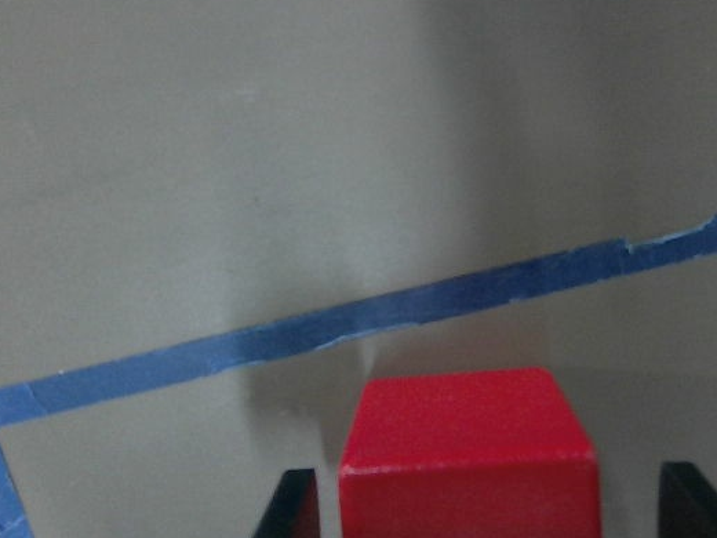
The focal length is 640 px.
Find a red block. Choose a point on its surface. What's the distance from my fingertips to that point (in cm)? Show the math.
Where the fingertips would meet: at (484, 487), depth ≈ 16.0 cm
Red block: at (469, 469), depth ≈ 11.7 cm
Forward = object depth − fingertip depth = 11.7 − 16.0 = -4.3 cm
Right of the fingertips ≈ -0.6 cm
Down from the fingertips ≈ -1.9 cm
Straight-line distance = √(forward² + right² + down²) = √((-4.3)² + (-0.6)² + (-1.9)²) = 4.7 cm
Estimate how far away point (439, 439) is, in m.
0.13
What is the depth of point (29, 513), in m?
0.17
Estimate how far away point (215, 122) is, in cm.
15.6
